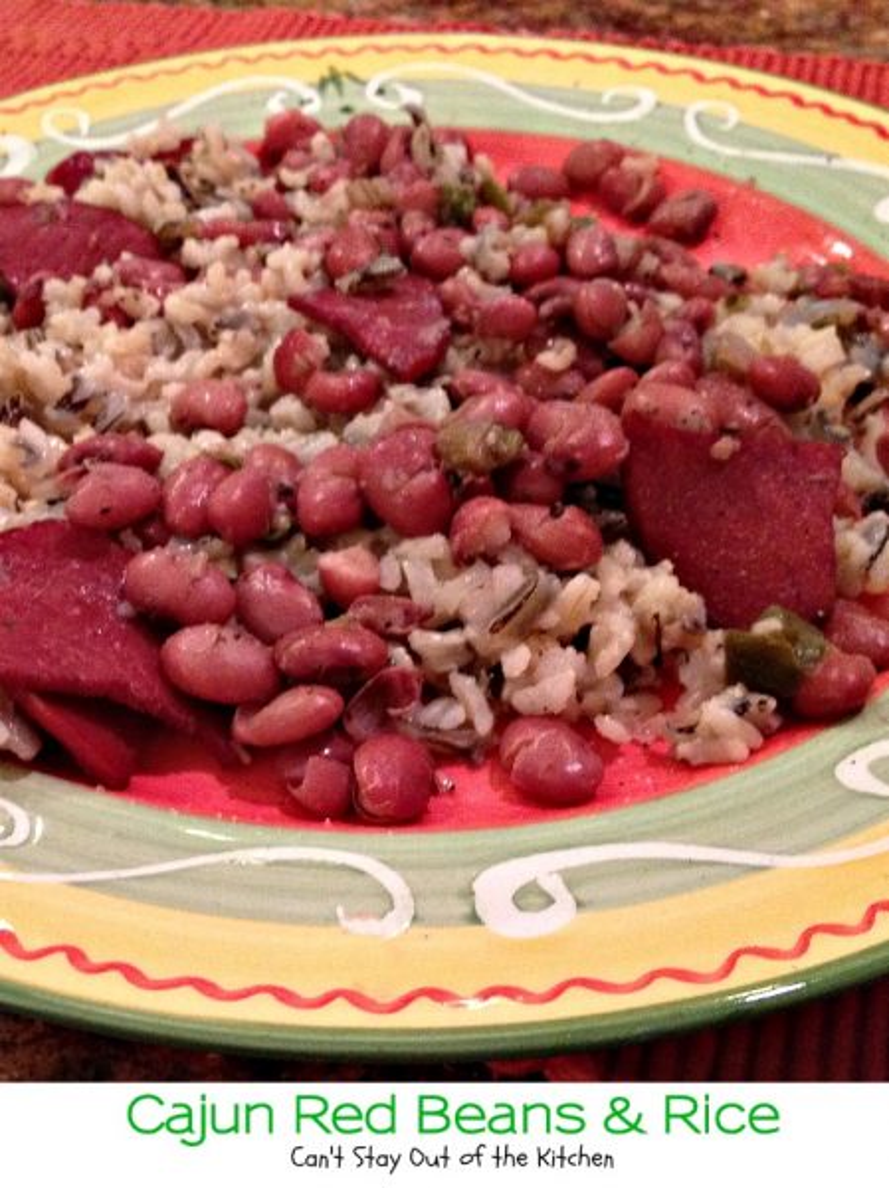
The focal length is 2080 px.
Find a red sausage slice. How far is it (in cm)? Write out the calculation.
Pixel: (737, 517)
Opposite edges: (624, 428), (834, 579)
Apparent span = √((834 − 624)² + (579 − 428)²) = 259 px
Real span ≈ 3.4 cm
Depth = focal length × real span / apparent span = 2080 × 3.4 / 259 = 27.3 cm
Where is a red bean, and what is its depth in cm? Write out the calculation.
Pixel: (220, 664)
Opposite edges: (161, 650), (278, 680)
Apparent span = √((278 − 161)² + (680 − 650)²) = 121 px
Real span ≈ 1.5 cm
Depth = focal length × real span / apparent span = 2080 × 1.5 / 121 = 25.8 cm
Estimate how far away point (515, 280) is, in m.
0.32
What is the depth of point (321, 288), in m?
0.31
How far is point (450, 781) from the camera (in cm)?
25.5
